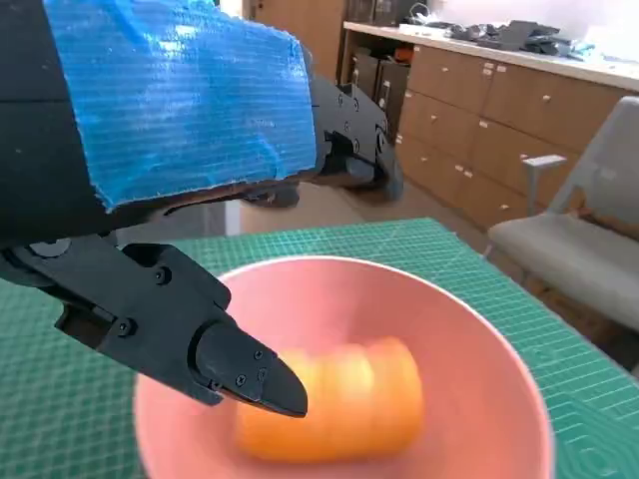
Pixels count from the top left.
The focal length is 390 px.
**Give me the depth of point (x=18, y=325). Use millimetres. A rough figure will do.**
approximately 321 millimeters

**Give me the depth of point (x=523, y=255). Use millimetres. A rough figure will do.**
approximately 1126 millimeters

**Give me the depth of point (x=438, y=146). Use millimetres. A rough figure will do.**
approximately 2151 millimeters

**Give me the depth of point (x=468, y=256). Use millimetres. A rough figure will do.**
approximately 485 millimeters

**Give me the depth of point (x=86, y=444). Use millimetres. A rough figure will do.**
approximately 242 millimeters

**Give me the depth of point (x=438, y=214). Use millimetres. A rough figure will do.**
approximately 2067 millimeters

